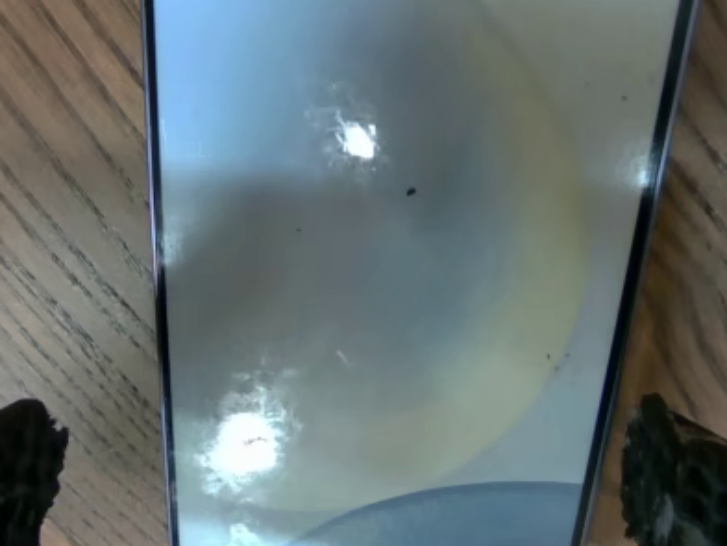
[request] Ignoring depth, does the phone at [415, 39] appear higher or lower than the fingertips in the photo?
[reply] higher
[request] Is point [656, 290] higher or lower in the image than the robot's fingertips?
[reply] higher
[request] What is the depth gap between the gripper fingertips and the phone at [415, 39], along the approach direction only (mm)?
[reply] ~16 mm
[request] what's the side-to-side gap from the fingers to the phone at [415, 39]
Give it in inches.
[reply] 0.4 in to the right
